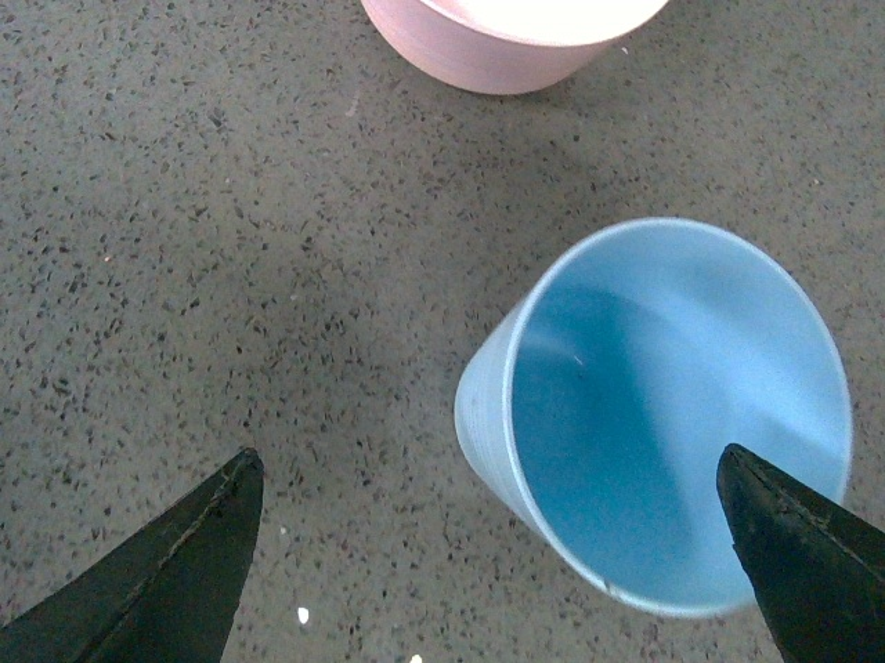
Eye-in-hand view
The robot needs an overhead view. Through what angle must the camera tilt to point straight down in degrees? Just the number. 17
